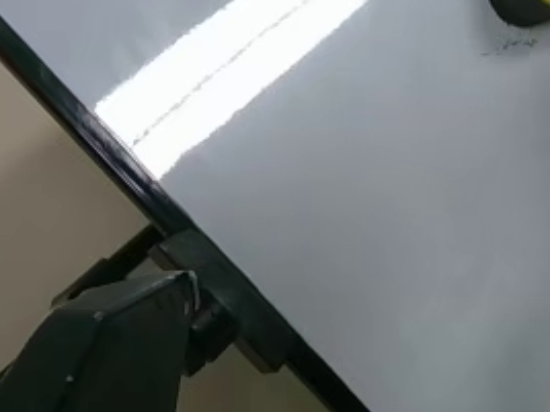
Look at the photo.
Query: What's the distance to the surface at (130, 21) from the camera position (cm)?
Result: About 13.0 cm
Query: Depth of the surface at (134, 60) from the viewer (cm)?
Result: About 12.9 cm
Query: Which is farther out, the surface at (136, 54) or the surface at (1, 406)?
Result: The surface at (136, 54)
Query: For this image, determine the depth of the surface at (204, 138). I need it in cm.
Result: About 12.9 cm
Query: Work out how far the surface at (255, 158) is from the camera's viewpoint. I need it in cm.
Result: About 13.2 cm
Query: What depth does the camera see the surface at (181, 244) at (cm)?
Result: About 12.2 cm
